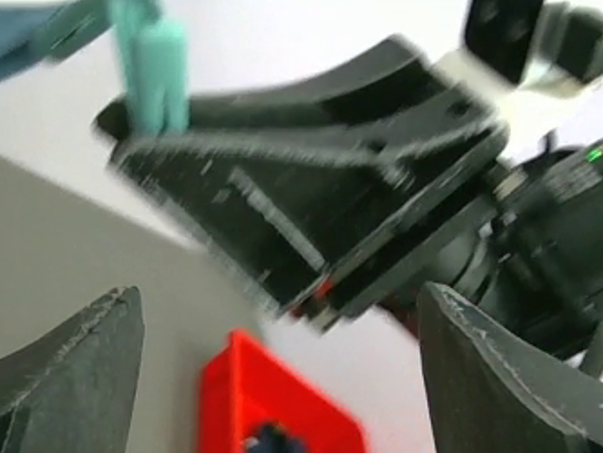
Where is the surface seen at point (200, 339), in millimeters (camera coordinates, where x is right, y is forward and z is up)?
(-145, 1011, -161)

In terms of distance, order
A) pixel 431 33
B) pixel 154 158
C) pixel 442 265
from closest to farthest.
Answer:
pixel 154 158, pixel 442 265, pixel 431 33

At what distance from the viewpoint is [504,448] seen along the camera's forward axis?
93mm

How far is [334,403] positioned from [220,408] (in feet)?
0.79

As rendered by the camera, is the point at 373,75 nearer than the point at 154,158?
No

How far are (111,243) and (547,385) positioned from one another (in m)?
0.93

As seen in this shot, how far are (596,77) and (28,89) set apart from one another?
0.73m

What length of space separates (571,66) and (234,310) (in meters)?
0.94

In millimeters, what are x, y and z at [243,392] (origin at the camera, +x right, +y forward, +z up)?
(-83, 1004, -234)

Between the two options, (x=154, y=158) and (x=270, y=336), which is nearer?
(x=154, y=158)

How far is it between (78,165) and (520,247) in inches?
30.30

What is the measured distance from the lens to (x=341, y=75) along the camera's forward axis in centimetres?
25.9

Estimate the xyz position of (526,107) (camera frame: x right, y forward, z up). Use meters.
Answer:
(0.081, 0.257, 0.043)

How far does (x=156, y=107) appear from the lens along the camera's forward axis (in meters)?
0.20

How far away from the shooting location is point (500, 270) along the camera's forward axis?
30.9cm

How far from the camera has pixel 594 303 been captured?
0.31 metres

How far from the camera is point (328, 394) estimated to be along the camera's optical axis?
1.15m

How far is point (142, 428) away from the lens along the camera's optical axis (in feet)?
2.63

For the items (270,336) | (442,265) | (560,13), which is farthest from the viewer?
(270,336)

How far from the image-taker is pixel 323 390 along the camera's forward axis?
1.15 meters

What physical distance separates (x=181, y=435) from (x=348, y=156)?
699 mm

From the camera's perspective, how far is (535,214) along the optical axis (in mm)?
291

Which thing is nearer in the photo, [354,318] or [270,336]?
[354,318]
